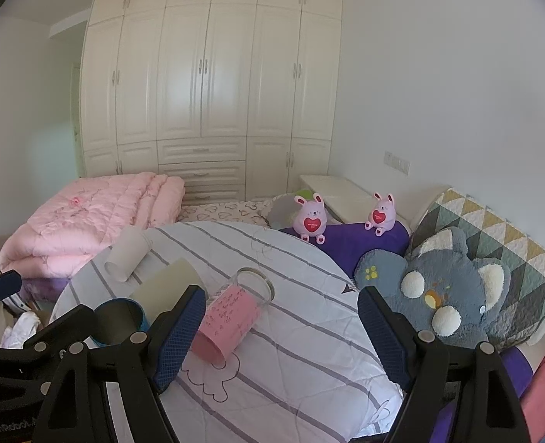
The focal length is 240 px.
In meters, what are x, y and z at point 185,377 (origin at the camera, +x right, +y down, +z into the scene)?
(-0.107, 0.188, 0.229)

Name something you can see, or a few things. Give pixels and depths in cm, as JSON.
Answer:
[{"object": "grey plush", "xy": [443, 295], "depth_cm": 55.4}, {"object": "beige cup", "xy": [167, 285], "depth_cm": 29.5}, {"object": "pink-label cup", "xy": [233, 316], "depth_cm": 26.3}]

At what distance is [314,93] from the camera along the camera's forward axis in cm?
191.0

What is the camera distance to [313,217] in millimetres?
786

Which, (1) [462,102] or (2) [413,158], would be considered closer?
(1) [462,102]

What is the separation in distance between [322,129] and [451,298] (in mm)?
1890

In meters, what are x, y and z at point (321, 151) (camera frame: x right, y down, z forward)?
(0.459, -0.663, 2.172)

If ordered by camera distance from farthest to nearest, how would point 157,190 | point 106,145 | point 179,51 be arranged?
point 106,145 → point 179,51 → point 157,190

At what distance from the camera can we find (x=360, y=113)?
1.601m

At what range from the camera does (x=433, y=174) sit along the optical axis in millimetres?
1000

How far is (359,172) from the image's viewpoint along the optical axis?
170.7 cm

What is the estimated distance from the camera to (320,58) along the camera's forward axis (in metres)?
1.761

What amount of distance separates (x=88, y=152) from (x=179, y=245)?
2062mm

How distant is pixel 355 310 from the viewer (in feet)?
1.142

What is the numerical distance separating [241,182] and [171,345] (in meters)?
2.126

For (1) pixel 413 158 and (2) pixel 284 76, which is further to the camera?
(2) pixel 284 76

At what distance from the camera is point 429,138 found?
997 mm

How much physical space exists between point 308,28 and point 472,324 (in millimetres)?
2352
